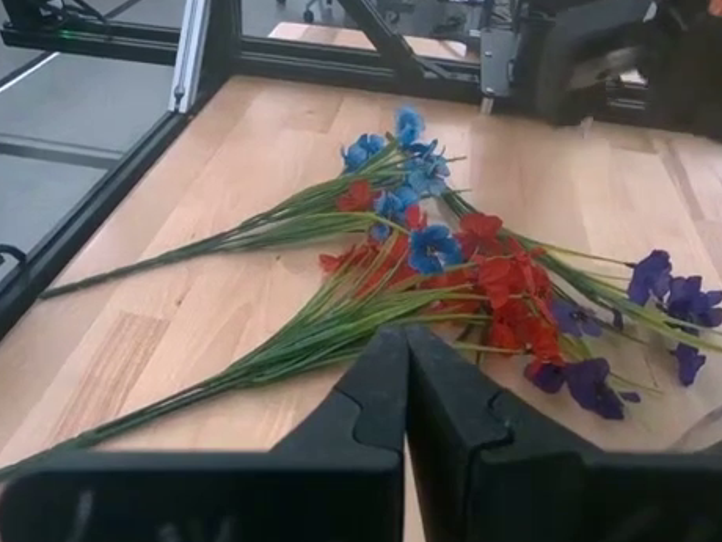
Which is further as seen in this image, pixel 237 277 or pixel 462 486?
pixel 237 277

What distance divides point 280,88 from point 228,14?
9.4cm

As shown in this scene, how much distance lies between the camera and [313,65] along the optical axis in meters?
0.571

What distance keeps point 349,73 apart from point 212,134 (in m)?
0.175

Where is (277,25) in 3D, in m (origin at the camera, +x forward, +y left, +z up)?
(0.690, 0.115, 0.336)

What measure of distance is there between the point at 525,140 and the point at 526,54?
0.117 meters

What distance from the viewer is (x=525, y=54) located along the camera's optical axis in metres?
0.558

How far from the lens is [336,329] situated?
11.72 inches

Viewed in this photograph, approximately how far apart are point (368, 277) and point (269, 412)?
0.337 ft

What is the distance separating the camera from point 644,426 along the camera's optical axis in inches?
11.28

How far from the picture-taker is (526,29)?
0.544 meters

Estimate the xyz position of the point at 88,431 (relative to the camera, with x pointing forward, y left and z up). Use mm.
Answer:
(264, 143, -84)

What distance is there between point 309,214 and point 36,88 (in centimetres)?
243.3

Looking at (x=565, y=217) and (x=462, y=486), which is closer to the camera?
(x=462, y=486)

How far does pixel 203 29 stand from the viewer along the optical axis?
52.2 cm

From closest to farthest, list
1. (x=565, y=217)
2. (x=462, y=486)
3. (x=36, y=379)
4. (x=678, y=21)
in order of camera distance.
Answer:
1. (x=462, y=486)
2. (x=678, y=21)
3. (x=36, y=379)
4. (x=565, y=217)

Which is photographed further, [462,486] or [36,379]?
[36,379]

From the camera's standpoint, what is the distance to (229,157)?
46.1cm

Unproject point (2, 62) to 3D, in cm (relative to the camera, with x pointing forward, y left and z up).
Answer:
(237.7, 171.8, 100.0)

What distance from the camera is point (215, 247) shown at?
369 millimetres

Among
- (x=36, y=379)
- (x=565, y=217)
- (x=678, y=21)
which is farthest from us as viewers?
(x=565, y=217)

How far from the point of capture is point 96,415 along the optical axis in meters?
0.272

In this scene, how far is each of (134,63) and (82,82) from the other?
6.702 ft
